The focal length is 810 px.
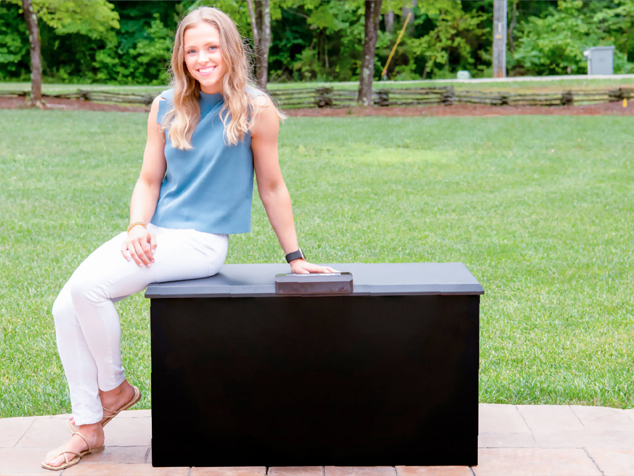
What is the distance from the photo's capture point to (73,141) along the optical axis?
16.9 metres

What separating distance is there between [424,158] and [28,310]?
10195 millimetres

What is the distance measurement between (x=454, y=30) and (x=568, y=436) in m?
42.9

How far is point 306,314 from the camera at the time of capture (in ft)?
10.2

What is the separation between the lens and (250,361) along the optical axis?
3132mm

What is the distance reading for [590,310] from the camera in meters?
5.77

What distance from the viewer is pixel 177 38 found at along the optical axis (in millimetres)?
3254

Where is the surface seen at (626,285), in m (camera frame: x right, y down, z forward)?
(2.45, 0.38, 6.44)

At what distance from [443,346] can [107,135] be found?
646 inches

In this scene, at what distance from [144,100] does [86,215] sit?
20095 millimetres

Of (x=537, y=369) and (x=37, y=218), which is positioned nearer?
(x=537, y=369)

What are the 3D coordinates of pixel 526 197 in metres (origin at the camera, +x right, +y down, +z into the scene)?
(2.79, -0.54, 10.81)

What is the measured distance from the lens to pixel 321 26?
33.9 m

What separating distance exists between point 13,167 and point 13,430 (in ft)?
34.7

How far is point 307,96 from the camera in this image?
29092 millimetres

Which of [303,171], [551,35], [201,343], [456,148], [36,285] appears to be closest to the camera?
[201,343]

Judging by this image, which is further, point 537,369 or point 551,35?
point 551,35

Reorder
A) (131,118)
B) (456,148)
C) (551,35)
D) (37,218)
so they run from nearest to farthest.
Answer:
1. (37,218)
2. (456,148)
3. (131,118)
4. (551,35)

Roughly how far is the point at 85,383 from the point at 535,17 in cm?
4541

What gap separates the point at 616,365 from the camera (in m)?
4.63

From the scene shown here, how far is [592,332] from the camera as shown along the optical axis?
5.26 meters

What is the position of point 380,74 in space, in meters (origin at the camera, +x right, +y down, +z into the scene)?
(3.39, -8.74, 43.41)

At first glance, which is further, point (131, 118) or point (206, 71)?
point (131, 118)
